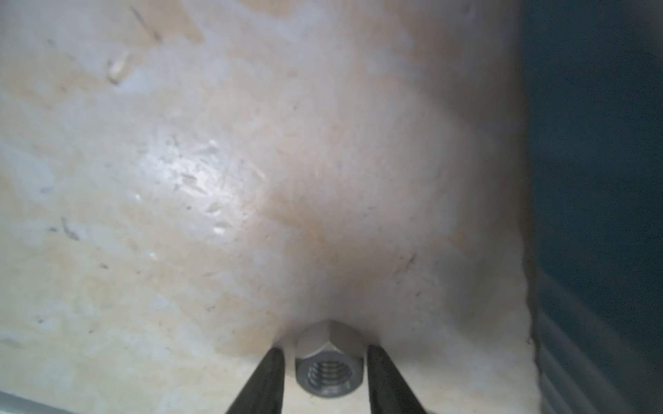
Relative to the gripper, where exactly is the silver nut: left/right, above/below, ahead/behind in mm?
Roughly 1 mm left, 2 mm down and 7 mm back.
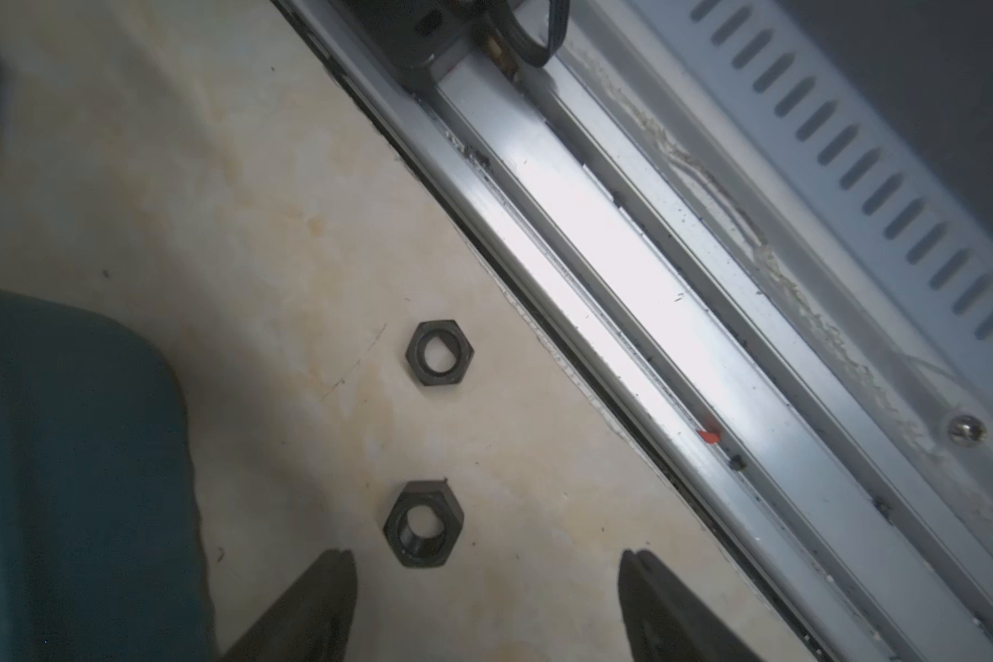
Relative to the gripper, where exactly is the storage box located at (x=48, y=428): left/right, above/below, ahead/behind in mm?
Roughly 97 mm left, 36 mm up and 5 mm forward.
